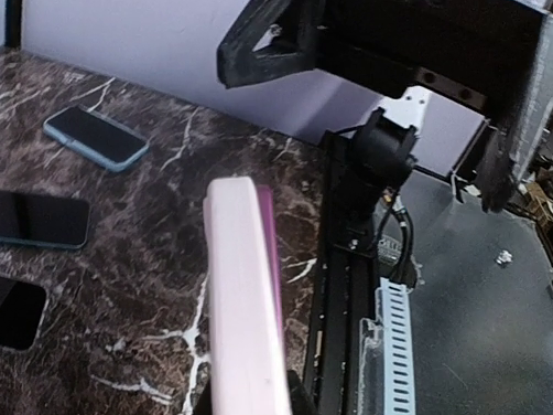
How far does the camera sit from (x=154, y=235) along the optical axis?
1.314 ft

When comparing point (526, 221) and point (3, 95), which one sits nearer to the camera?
point (3, 95)

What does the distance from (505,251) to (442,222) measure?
13.3 centimetres

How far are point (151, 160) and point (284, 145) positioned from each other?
23.4cm

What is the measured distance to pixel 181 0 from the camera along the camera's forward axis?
59.4cm

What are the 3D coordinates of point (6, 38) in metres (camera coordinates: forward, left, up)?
(0.635, 0.604, 0.376)

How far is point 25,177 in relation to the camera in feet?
1.275

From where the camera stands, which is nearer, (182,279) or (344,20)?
(344,20)

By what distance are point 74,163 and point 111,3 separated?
385 mm

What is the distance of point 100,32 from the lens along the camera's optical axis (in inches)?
25.48

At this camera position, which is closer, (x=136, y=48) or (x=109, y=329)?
(x=109, y=329)

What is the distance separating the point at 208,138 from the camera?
0.572 metres

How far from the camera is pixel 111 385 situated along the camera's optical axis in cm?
26.8

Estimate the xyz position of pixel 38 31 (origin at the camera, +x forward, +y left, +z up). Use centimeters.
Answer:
(65.5, 52.4, 38.6)

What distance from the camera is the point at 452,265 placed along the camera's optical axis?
0.534 meters

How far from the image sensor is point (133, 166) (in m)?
0.470

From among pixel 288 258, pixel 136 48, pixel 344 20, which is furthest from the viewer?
pixel 136 48

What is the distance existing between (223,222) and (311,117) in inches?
25.69

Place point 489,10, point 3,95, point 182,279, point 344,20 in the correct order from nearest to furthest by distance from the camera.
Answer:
point 489,10
point 344,20
point 182,279
point 3,95

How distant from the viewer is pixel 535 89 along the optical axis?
0.097 m

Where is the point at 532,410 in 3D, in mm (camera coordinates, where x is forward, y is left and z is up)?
(369, -338, -266)

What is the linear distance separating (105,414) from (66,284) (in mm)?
132

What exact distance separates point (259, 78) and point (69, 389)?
0.275 metres
